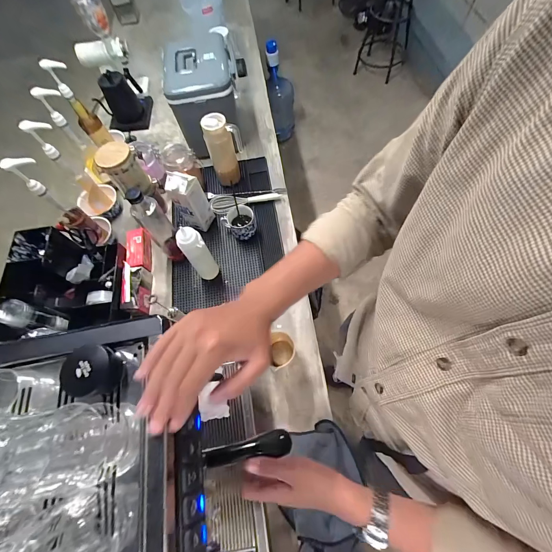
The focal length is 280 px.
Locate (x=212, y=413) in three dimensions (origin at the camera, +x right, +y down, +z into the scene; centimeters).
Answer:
(-13.6, 29.2, 59.8)

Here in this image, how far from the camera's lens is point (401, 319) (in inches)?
13.08

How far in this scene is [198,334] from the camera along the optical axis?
0.292m

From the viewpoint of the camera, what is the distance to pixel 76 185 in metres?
0.927

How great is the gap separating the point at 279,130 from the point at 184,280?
1.493m

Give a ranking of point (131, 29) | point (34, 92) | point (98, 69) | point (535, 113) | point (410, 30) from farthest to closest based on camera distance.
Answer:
point (410, 30) > point (131, 29) > point (98, 69) > point (34, 92) > point (535, 113)

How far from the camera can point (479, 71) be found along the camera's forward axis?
0.231m

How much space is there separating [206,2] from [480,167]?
1.326 meters

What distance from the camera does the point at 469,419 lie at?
0.273 meters

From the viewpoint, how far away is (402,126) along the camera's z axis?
244.7cm

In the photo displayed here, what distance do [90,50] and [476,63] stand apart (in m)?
1.470

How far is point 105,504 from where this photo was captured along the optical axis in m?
0.285

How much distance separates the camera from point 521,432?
22.1cm

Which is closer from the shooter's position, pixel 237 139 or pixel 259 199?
pixel 237 139

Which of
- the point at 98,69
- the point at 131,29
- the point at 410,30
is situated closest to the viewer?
the point at 98,69

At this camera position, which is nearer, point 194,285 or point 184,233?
point 184,233

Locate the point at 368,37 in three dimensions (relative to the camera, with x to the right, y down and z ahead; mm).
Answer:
(712, -1839, 2174)

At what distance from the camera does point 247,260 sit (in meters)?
0.950

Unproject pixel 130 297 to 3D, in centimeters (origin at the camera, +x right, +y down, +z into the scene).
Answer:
(-42.6, 6.2, 82.4)

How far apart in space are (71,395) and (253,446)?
0.256 m

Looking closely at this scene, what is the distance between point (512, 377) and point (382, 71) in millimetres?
2775

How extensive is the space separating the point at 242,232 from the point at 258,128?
509 millimetres

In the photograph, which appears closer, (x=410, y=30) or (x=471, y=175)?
(x=471, y=175)
